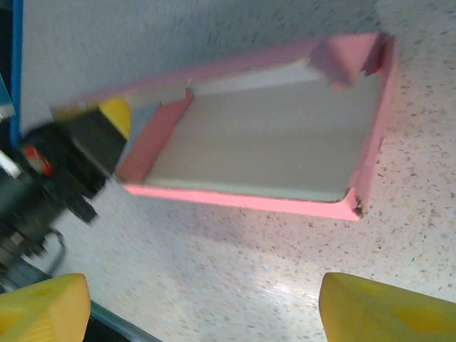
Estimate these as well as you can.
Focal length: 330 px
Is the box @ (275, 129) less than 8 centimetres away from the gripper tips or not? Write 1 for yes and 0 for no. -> 0
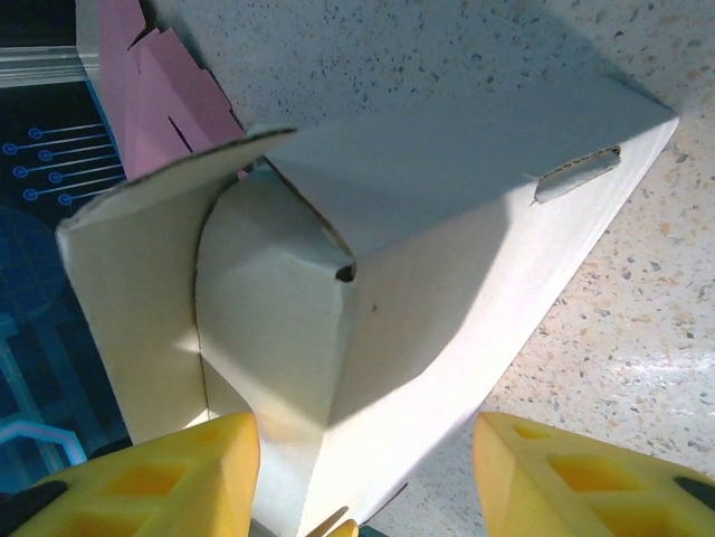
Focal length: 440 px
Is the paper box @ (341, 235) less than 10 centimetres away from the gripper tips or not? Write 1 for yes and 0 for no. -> 1
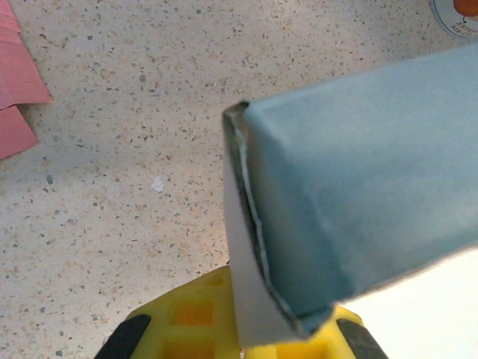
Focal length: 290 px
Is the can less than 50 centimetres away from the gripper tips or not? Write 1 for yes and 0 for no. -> 1
